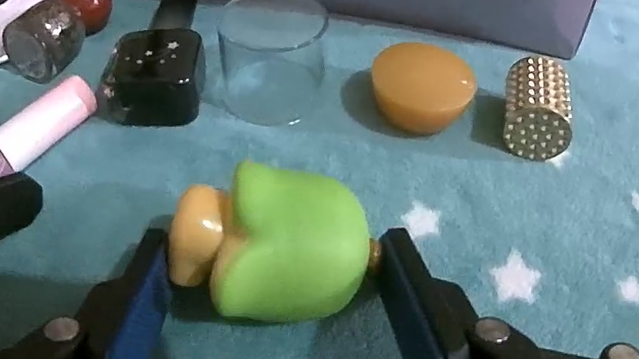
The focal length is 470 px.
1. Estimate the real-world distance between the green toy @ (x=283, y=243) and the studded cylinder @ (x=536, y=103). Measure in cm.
9.7 cm
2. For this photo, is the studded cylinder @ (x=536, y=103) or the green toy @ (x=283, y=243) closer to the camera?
The green toy
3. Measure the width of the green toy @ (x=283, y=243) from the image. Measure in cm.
4.6 cm
